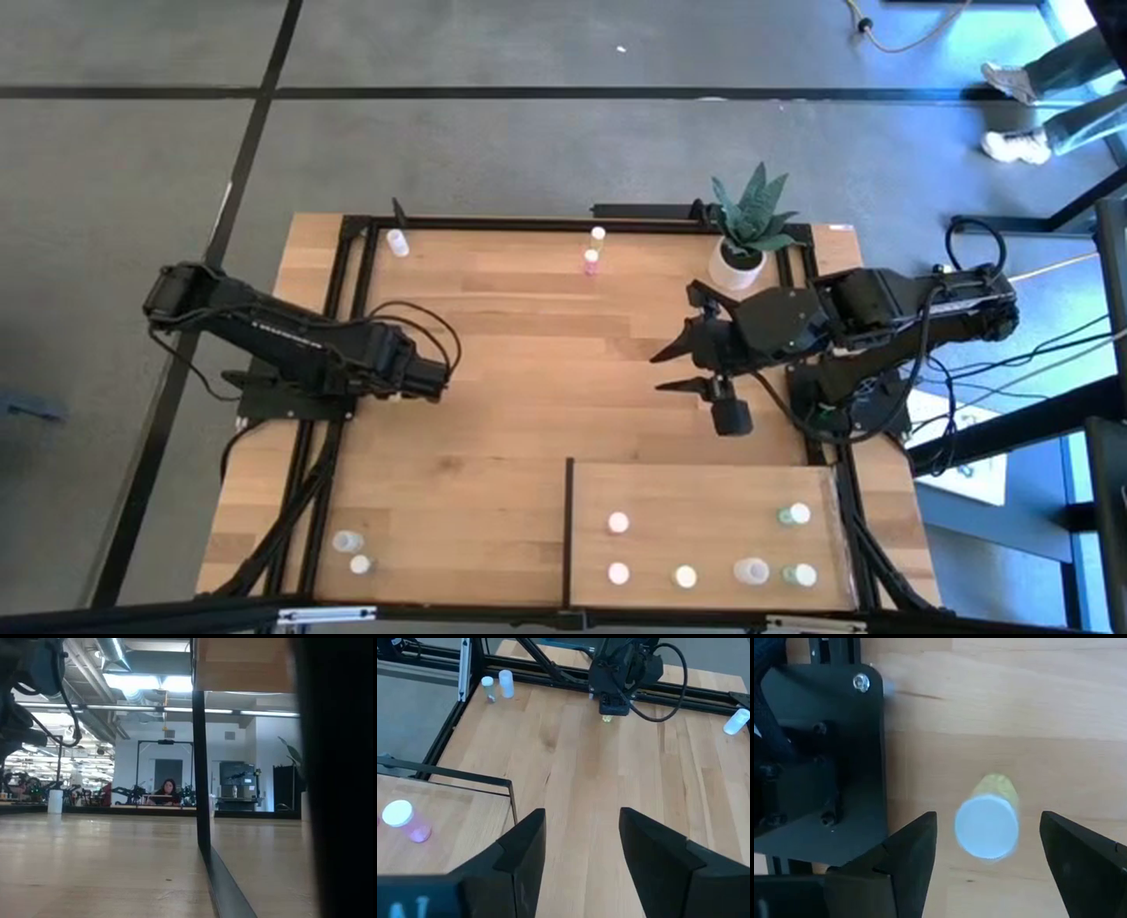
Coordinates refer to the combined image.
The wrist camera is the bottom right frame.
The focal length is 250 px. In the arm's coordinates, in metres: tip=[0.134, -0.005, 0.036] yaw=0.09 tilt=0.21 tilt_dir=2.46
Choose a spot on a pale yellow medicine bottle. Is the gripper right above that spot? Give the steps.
Pale yellow medicine bottle: pixel (986, 824)
Going straight down, the gripper lands at: (987, 824)
Offset right in the picture: about 0.000 m
Offset up in the picture: about 0.004 m
Picture right, in the arm's axes = (cos(yaw), sin(yaw)) = (cos(0.09), sin(0.09)) = (0.996, 0.090)
Picture up, in the arm's axes = (-sin(yaw), cos(yaw)) = (-0.090, 0.996)
Move = offset right * picture right + offset up * picture up = 0.000 * (0.996, 0.090) + 0.004 * (-0.090, 0.996) = (0.000, 0.004) m
New position = tip + move = (0.134, -0.005) + (0.000, 0.004) = (0.134, -0.001) m
Length of the move = sqrt(0.000^2 + 0.004^2) = 0.004 m
Lined up (within 0.02 m)? 0.004 < 0.02, so yes
